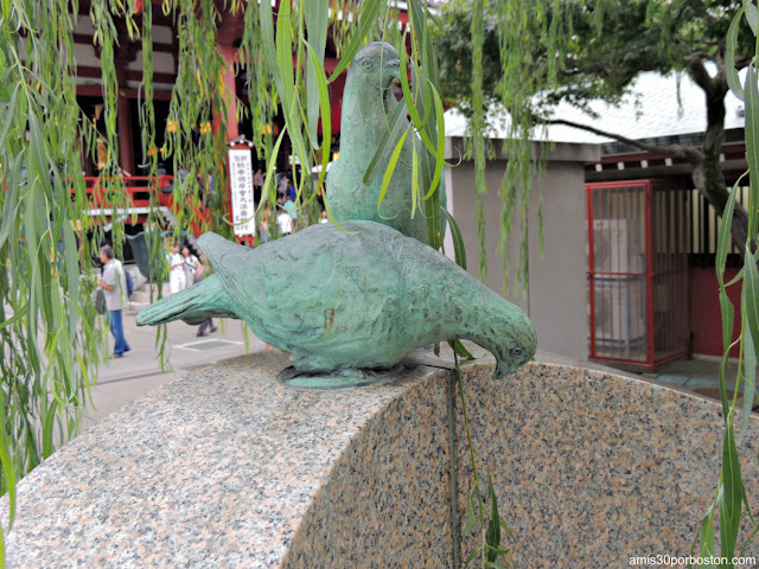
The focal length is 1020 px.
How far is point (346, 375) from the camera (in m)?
0.894
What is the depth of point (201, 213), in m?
1.061
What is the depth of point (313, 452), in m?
0.827
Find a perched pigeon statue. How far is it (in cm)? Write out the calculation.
Position in the image: (348, 299)
Endpoints: (145, 309), (525, 317)
Span in pixels = sqrt((525 - 145)^2 + (317 - 309)^2) = 380 px
Actual span ≈ 33.0 cm
Distance = focal length * actual span / span in pixels = 1020 * 33.0 / 380 = 88.6 cm
